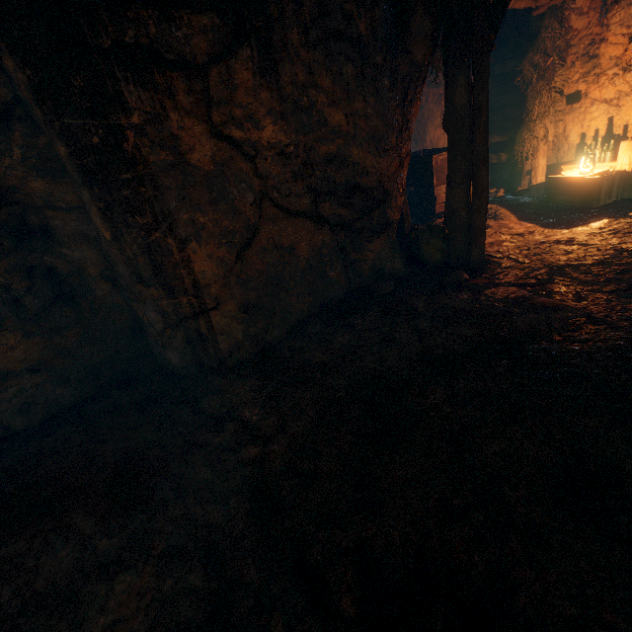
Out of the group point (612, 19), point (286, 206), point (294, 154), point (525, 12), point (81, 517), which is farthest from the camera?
point (525, 12)

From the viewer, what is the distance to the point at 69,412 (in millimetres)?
4105

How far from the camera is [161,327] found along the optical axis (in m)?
4.01

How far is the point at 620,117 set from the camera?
670 cm

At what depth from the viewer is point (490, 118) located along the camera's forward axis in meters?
8.50

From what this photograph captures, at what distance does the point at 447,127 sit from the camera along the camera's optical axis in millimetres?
4332

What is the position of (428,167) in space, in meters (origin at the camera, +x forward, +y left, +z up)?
(7.36, -2.61, 3.46)

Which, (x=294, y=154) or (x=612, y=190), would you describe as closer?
(x=294, y=154)

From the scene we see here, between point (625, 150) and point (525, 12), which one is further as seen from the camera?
point (525, 12)

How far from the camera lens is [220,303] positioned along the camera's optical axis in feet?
12.4

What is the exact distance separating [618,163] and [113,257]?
910 centimetres

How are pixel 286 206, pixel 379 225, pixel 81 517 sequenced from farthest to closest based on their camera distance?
pixel 379 225 > pixel 286 206 > pixel 81 517

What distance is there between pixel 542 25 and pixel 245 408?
9323 millimetres

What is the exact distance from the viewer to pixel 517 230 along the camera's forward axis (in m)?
6.37

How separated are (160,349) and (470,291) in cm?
436

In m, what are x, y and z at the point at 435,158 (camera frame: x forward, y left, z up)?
(7.17, -2.72, 3.57)

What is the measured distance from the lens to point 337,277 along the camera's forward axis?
508cm

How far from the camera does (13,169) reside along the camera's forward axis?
3744 millimetres

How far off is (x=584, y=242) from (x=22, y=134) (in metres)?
7.78

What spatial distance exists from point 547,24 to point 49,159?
9.25 meters

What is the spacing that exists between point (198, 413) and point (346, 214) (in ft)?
11.0

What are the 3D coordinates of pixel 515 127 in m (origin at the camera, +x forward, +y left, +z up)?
(8.42, -5.33, 5.01)

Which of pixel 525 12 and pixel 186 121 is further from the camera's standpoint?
pixel 525 12
